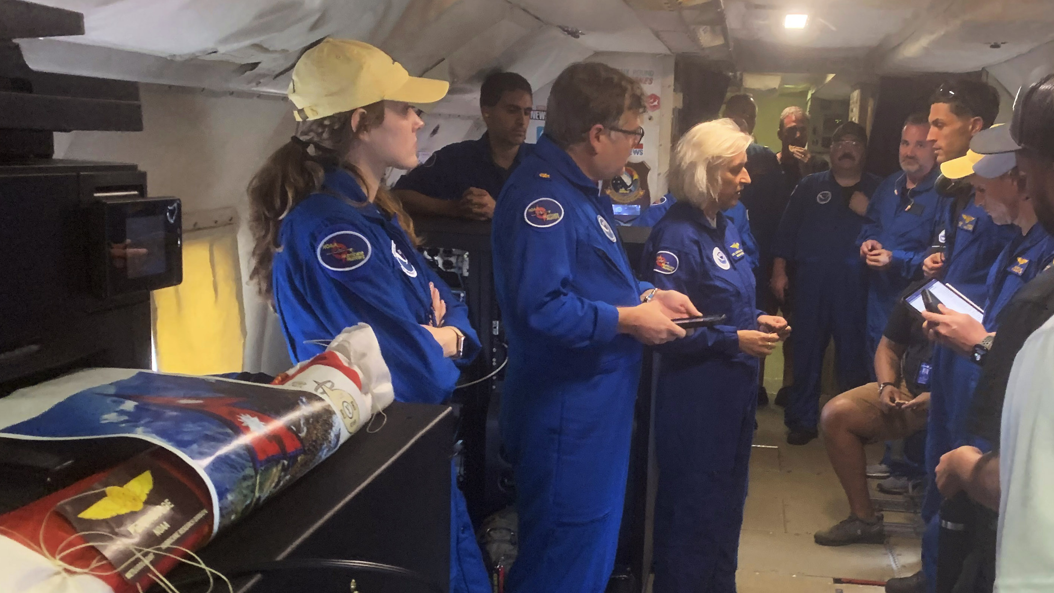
Q: In terms of distance from the camera, does the man in blue flight suit @ x=570, y=413 exceed the woman in blue flight suit @ x=705, y=399? Return a boolean.
A: False
Q: What is the depth value of the point at x=150, y=575? Answer in feet. Tell me briefly.
A: Roughly 3.6 feet from the viewpoint.
Q: Estimate depth: the black equipment cabinet @ x=487, y=370. Answer in feet. Tell me briefly.
A: It's roughly 10.0 feet from the lens.
Q: Does the point at x=161, y=522 lie beyond 2 feet of the camera? Return a boolean.
A: True
